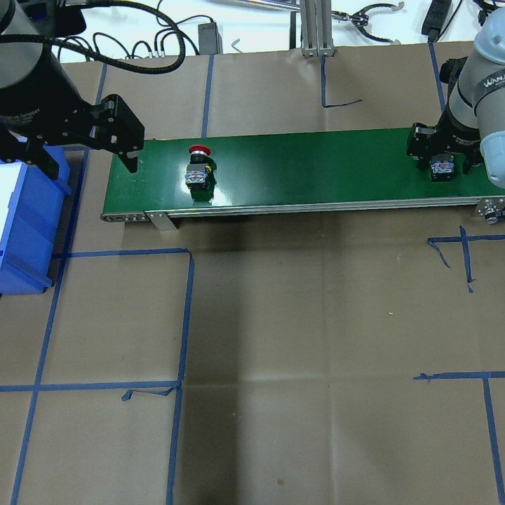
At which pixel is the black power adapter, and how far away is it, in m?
(437, 12), 1.209 m
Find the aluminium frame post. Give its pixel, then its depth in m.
(316, 15), 0.972 m
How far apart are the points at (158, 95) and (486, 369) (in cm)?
84.4
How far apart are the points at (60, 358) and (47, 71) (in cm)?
57.1
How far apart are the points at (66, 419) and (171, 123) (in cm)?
59.4
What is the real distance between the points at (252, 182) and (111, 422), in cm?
45.6
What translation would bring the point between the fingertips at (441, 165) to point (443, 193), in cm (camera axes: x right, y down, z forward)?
0.0, 4.9, -1.3
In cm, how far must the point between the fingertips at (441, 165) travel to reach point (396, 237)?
14.7
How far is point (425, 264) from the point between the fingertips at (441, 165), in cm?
17.3
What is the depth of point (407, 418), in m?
0.755
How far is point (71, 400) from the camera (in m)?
0.797
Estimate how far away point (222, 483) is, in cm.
73.1
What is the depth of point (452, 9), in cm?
121.8
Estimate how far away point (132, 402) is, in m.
0.785
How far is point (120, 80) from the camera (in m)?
1.085
